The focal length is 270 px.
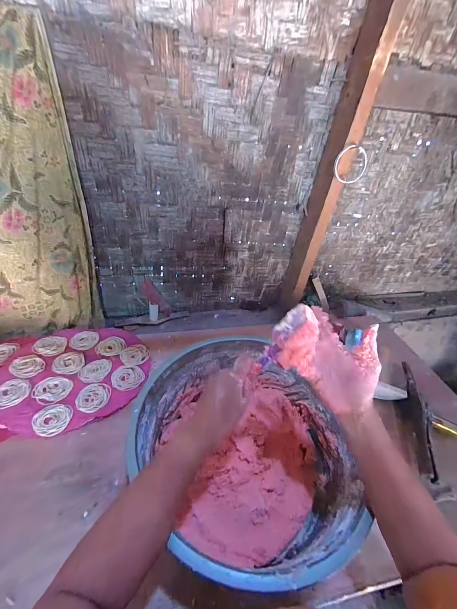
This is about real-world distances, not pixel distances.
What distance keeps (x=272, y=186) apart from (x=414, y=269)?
0.817m

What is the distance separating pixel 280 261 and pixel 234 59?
60.4 cm

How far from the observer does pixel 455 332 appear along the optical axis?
142.7 centimetres

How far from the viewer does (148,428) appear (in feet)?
1.630

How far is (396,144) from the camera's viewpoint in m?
0.831

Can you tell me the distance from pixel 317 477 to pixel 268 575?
0.892 feet

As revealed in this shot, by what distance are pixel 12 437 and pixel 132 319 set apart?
49.6 centimetres

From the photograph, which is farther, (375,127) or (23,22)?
(375,127)

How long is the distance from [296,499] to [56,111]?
0.948 metres

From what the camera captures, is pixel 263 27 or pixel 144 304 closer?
pixel 263 27

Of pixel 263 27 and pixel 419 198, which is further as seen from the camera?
pixel 419 198

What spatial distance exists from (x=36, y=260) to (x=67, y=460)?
20.52 inches

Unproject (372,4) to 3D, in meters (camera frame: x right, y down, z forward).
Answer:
(0.322, -0.673, 0.599)

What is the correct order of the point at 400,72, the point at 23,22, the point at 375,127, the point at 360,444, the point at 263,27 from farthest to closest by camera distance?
the point at 375,127 → the point at 400,72 → the point at 263,27 → the point at 23,22 → the point at 360,444

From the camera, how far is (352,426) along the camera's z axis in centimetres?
37.9

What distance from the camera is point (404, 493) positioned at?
1.159 ft

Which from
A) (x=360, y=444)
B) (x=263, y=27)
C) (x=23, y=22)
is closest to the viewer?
(x=360, y=444)

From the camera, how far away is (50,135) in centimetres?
61.5

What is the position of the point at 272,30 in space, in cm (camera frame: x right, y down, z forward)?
(10.2, -63.8, 62.2)

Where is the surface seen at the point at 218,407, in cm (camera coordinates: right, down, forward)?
(-1.4, 14.5, 37.6)

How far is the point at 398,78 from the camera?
690 millimetres

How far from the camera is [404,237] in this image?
3.460 ft

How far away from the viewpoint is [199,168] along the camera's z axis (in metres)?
0.761
